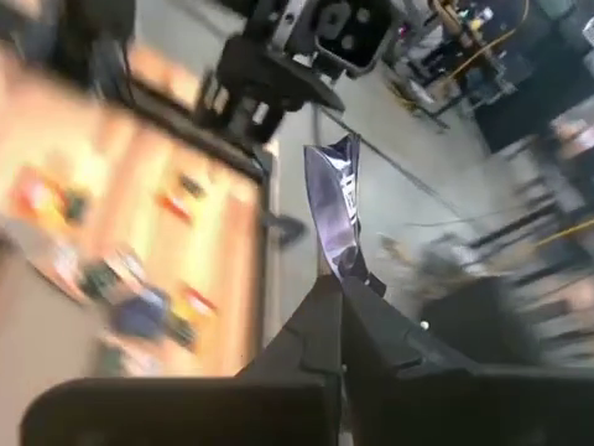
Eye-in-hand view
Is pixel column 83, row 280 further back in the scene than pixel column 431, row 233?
nope

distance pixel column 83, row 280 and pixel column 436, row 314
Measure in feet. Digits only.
7.5

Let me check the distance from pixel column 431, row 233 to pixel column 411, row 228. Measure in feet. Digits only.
1.0

